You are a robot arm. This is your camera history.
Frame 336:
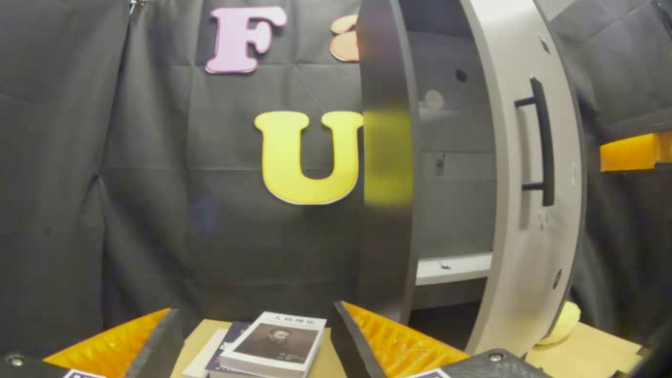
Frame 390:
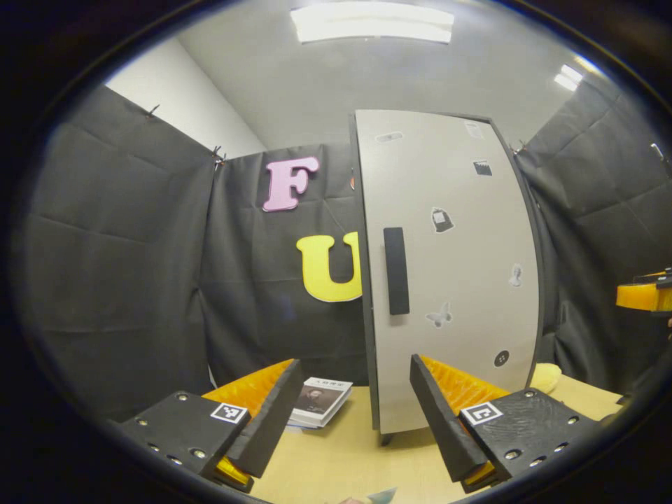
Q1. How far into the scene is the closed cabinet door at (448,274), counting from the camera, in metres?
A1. Maybe 0.391 m.

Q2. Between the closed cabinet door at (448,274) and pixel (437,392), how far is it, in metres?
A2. Around 0.346 m.

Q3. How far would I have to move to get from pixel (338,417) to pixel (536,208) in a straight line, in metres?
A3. About 1.497 m, straight-line.

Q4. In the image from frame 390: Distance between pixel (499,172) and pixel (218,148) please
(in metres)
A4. Around 1.548 m.

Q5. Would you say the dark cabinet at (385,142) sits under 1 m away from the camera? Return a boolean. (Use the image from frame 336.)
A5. true

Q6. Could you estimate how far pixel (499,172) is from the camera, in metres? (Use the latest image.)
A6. That's 0.405 m.

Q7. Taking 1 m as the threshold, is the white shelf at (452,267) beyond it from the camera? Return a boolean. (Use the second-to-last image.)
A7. false

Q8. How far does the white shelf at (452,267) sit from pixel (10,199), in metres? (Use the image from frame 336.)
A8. About 0.985 m.

